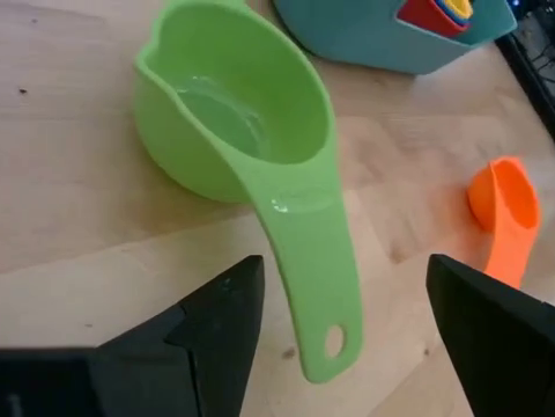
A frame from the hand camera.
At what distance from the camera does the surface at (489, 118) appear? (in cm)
Close to 41.7 centimetres.

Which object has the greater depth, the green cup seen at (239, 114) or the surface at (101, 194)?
Farther: the green cup seen at (239, 114)

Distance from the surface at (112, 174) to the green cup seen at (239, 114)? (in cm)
About 6.0 centimetres, straight-line.

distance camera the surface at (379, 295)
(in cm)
18.3 centimetres from the camera.

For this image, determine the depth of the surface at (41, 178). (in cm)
Depth: 11.8 centimetres.

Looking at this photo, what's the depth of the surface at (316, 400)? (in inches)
I'd say 5.5 inches.

